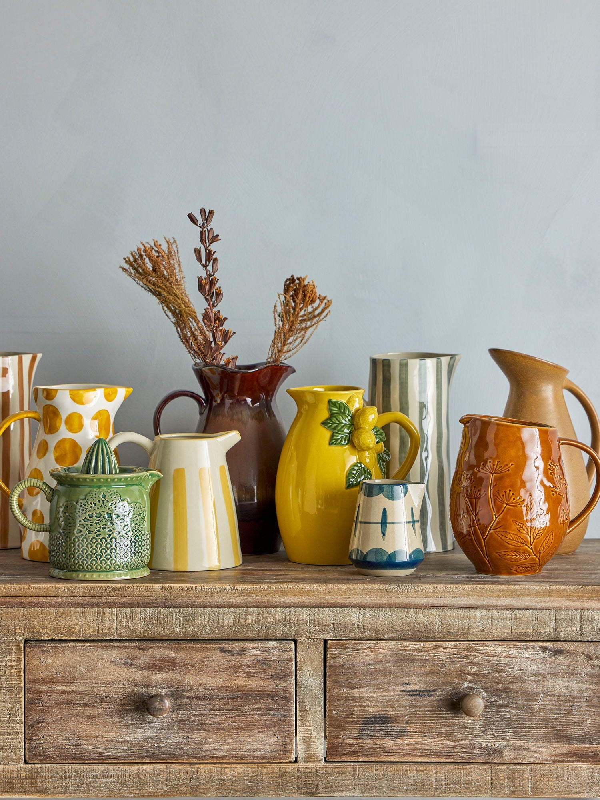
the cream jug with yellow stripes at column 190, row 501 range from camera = 1.45 m
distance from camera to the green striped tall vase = 1.57 m
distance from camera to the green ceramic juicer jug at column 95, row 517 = 1.38 m
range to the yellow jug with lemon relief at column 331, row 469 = 1.47 m
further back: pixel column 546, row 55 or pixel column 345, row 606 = pixel column 546, row 55
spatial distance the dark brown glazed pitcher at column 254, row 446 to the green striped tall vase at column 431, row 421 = 0.24 m
